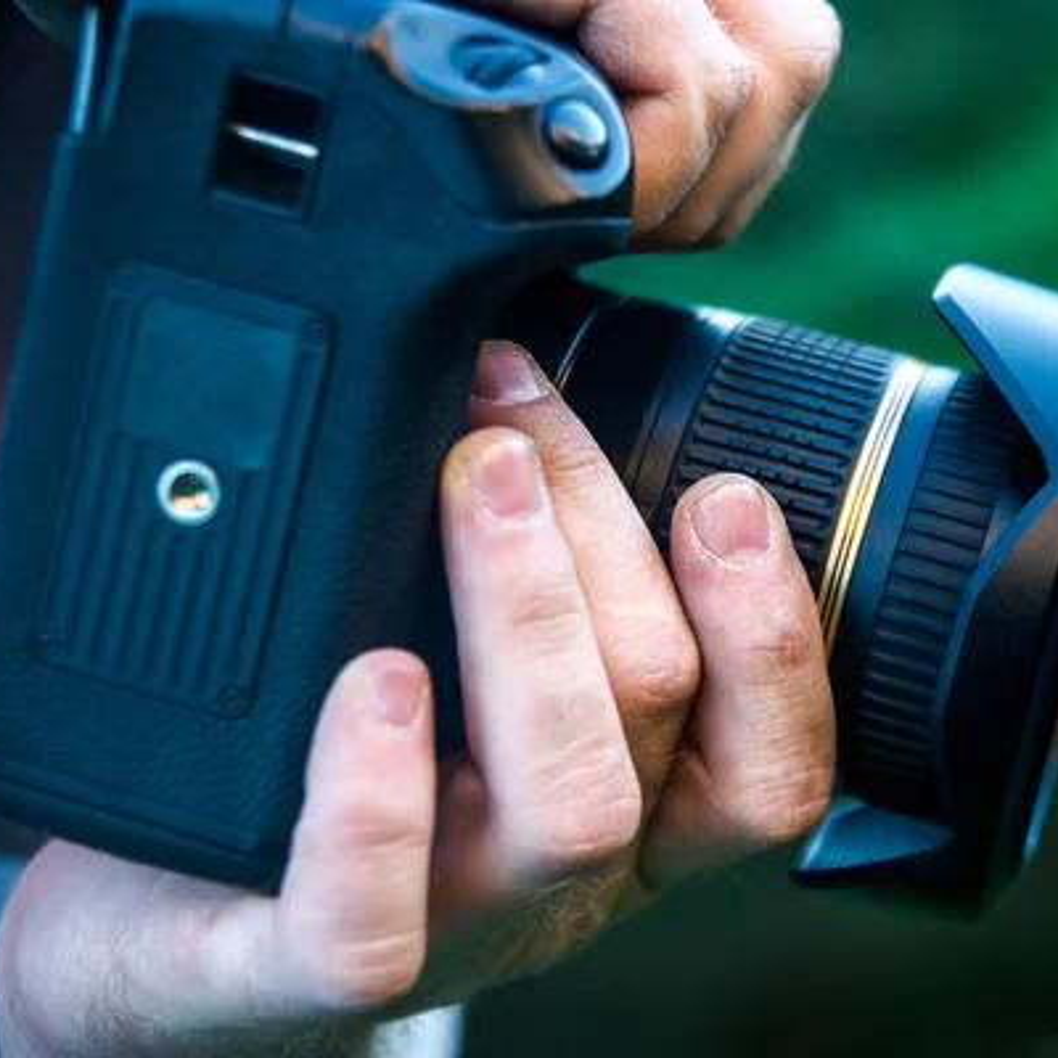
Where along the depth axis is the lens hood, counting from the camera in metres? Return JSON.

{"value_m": 0.554}

